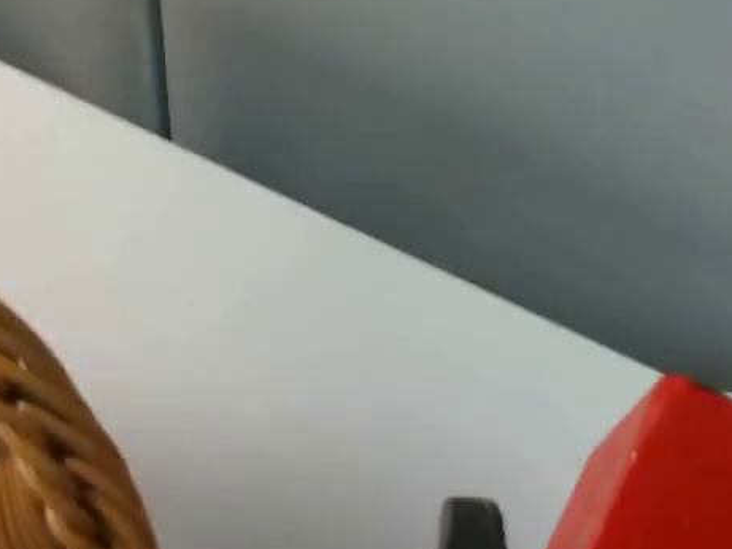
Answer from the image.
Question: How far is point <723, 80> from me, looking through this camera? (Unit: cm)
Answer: 31 cm

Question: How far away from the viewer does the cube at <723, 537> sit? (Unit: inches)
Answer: 4 in

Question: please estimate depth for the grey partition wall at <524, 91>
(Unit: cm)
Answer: 35 cm

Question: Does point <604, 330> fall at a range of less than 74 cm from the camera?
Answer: yes

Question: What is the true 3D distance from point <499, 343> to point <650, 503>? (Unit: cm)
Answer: 21 cm

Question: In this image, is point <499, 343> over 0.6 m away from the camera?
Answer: no

